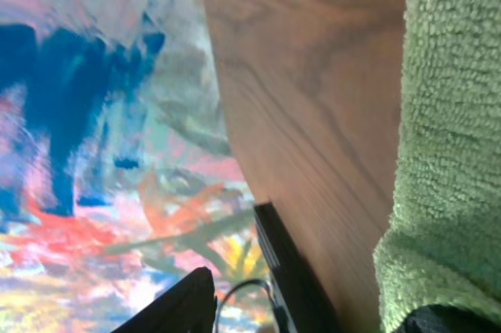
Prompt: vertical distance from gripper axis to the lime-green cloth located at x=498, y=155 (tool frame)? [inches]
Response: That's 1.7 inches up, gripper frame.

